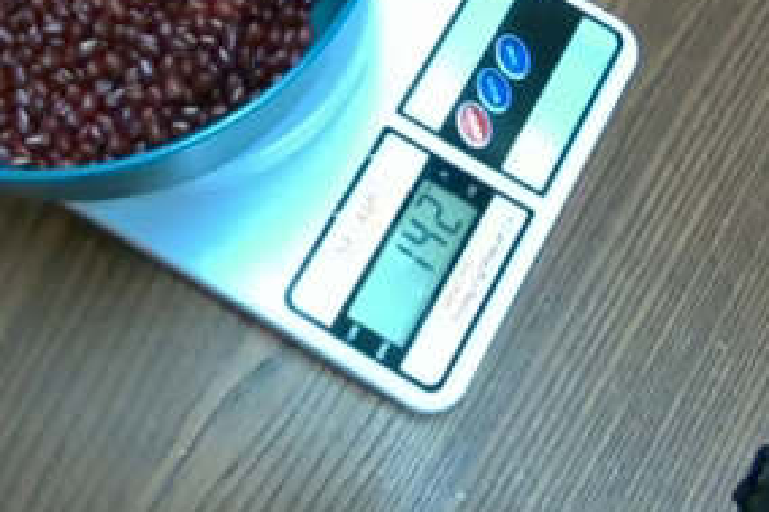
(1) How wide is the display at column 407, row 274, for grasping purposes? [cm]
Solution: 2.0cm wide.
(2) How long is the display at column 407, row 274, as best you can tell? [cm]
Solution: Looks like 5.0cm.
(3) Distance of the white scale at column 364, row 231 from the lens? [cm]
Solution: That's 27.7cm.
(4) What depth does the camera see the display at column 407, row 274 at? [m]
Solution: I'd say 0.275m.
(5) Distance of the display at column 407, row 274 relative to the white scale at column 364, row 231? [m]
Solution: About 0.019m.
